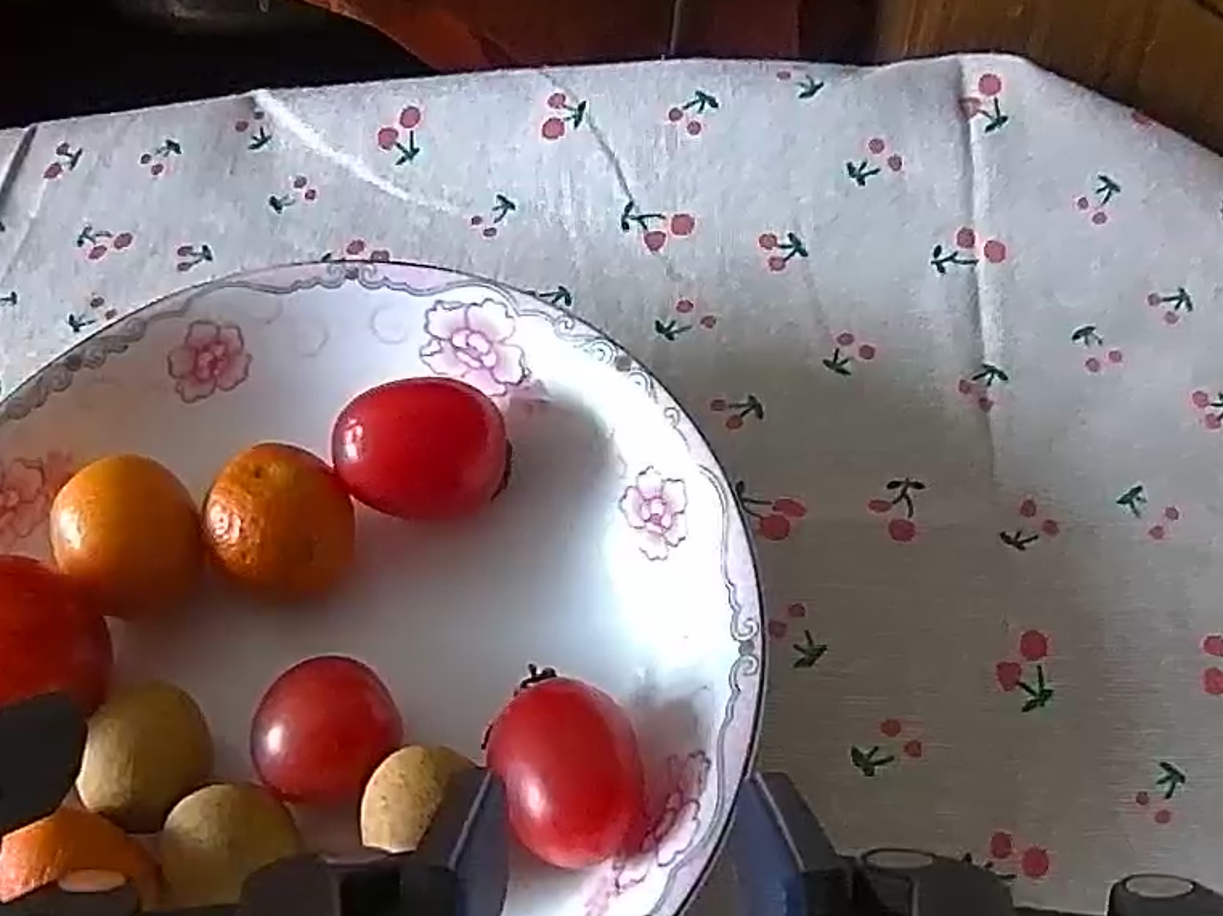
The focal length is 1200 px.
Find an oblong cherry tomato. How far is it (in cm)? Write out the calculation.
Pixel: (565, 767)
Opposite edges: (535, 674), (604, 864)
Size in pixels = √((604 - 535)² + (864 - 674)²) = 202 px
Actual size ≈ 3.6 cm
Depth = focal length × actual size / size in pixels = 1200 × 3.6 / 202 = 21.4 cm
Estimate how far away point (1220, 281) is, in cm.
27.7
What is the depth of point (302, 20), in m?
0.384
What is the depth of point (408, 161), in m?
0.318
